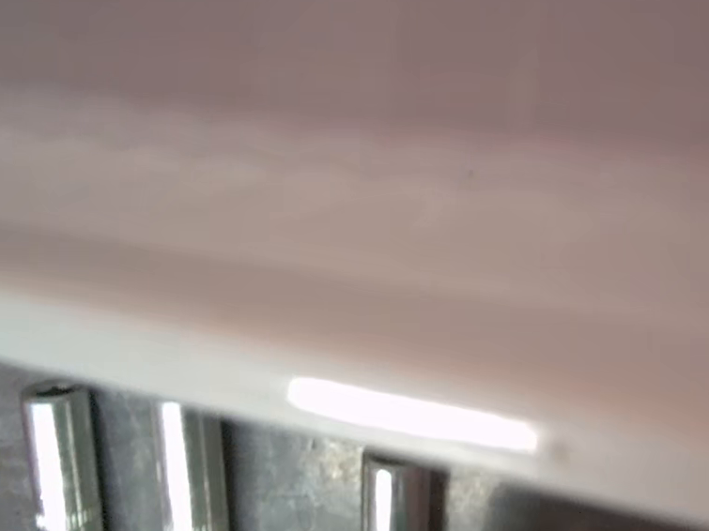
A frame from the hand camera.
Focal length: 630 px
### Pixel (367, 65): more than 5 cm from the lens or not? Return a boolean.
True

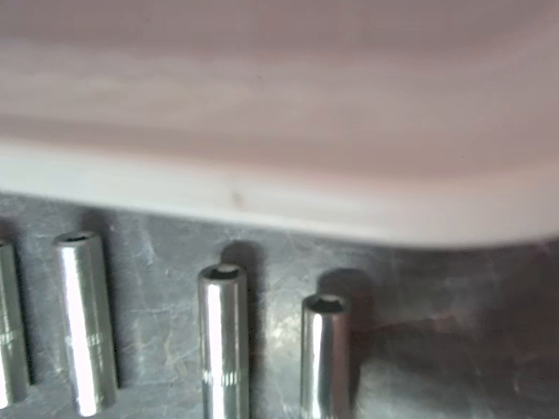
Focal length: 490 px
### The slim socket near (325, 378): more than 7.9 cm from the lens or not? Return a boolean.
True

